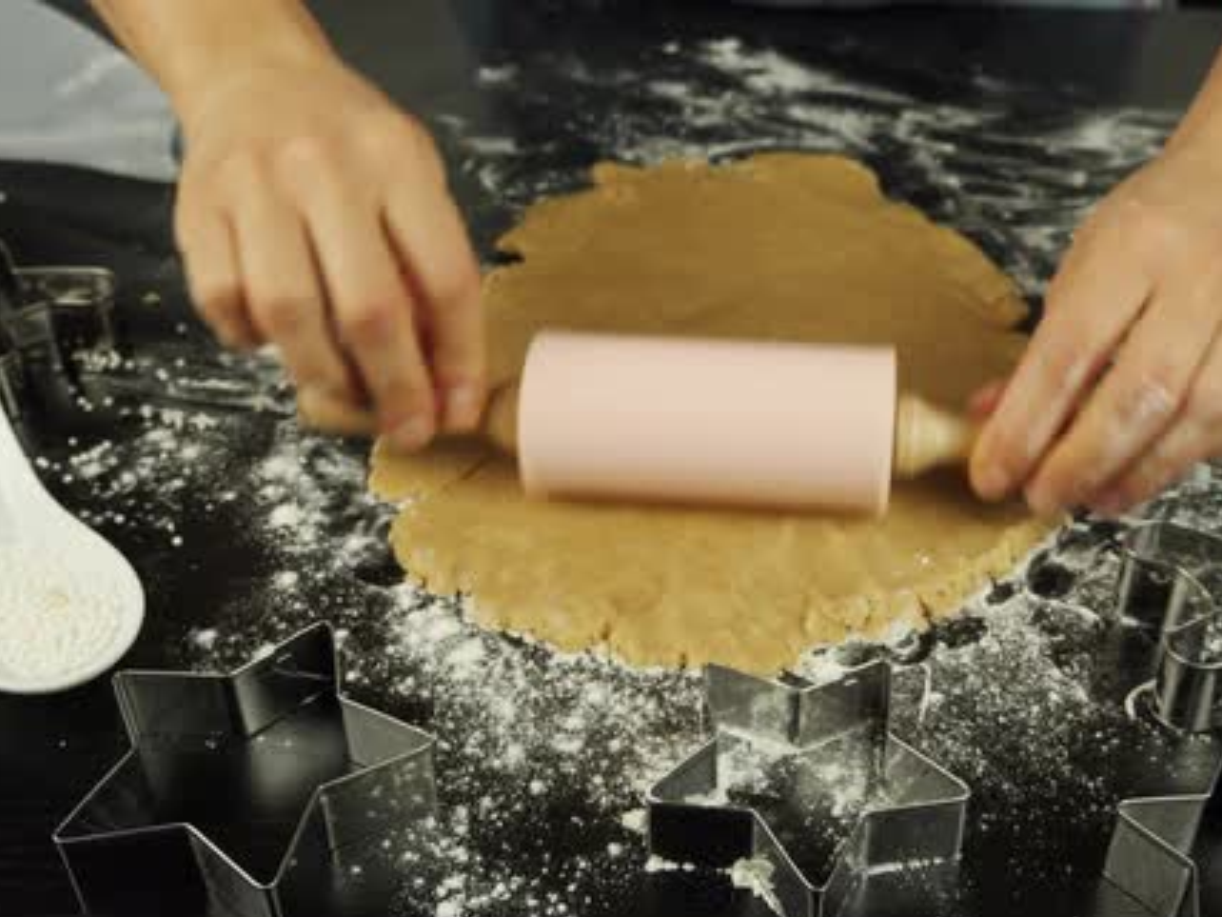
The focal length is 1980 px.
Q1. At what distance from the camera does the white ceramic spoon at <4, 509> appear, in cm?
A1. approx. 61.9 centimetres

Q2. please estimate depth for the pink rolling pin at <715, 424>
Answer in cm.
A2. approx. 59.2 centimetres

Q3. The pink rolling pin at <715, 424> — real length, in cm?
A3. approx. 20.1 centimetres

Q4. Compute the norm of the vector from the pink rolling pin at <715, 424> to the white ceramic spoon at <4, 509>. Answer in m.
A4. approx. 0.225 metres

